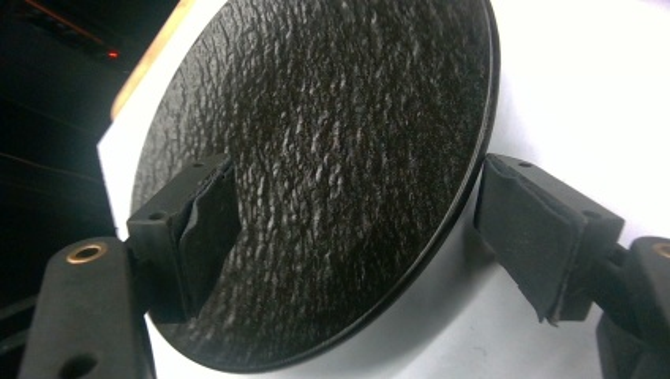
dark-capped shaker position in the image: Not found
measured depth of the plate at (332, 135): 14.2 cm
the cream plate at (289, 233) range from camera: Cream plate not found
